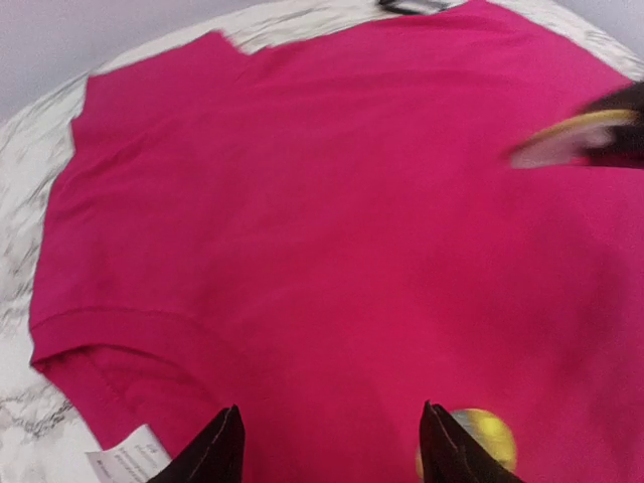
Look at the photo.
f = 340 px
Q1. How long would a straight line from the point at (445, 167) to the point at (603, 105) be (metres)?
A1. 0.138

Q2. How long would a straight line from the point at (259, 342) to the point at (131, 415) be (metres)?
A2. 0.072

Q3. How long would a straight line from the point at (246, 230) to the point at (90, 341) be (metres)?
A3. 0.104

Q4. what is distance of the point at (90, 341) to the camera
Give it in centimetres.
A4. 14.1

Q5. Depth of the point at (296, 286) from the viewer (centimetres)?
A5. 16.3

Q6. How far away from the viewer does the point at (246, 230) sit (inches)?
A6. 7.0

